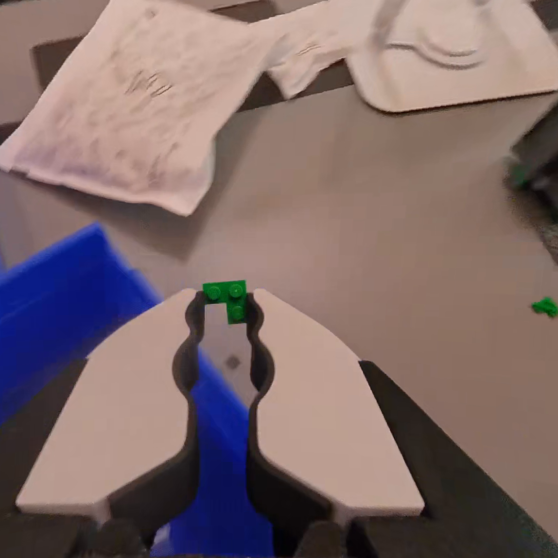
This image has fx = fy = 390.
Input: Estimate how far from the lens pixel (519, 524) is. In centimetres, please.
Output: 6.3 centimetres
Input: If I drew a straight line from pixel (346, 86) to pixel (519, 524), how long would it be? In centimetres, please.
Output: 42.5 centimetres
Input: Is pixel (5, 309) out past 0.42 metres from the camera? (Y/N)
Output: N
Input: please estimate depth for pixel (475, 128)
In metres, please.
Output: 0.427 metres
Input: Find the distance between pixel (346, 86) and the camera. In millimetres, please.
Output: 424 millimetres
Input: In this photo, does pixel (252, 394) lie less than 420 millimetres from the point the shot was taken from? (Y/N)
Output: Y
